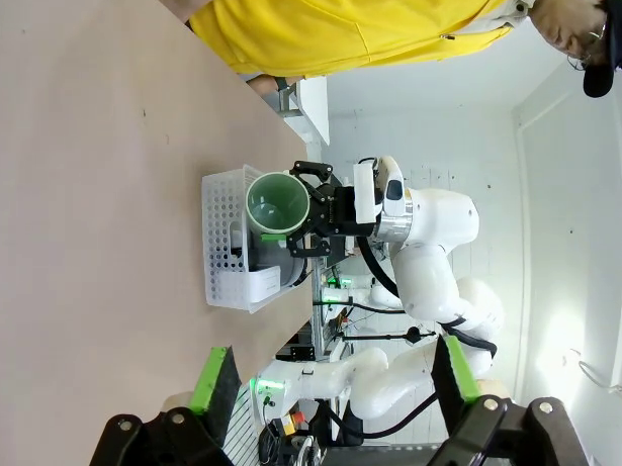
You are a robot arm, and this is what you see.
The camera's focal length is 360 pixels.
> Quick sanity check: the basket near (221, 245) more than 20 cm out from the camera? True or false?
true
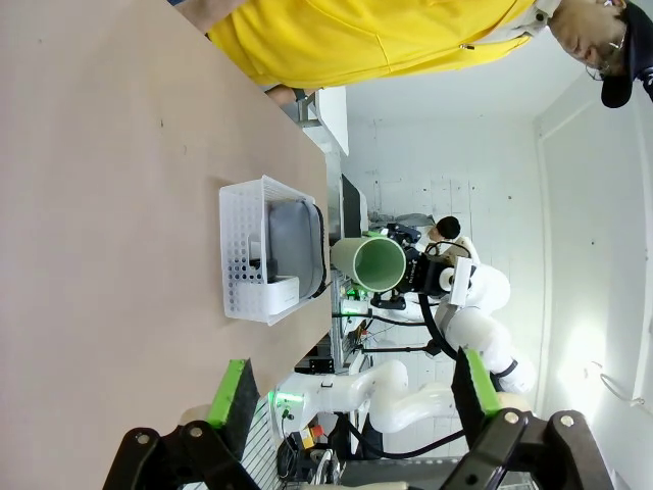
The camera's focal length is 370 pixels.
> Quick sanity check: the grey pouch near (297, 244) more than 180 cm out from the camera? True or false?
false
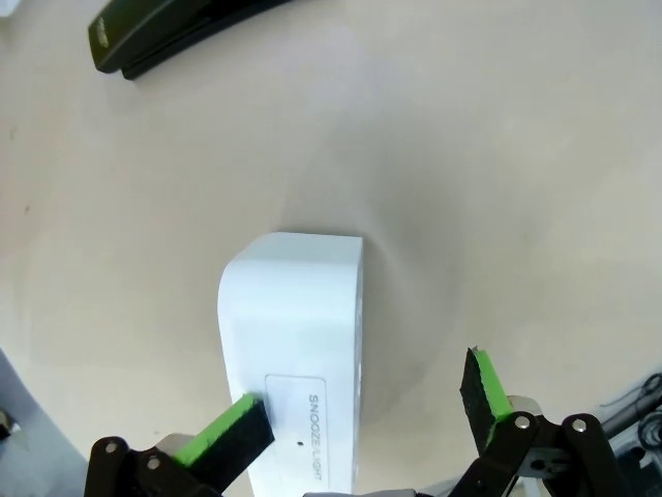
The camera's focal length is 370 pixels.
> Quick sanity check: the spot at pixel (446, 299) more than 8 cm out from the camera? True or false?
true
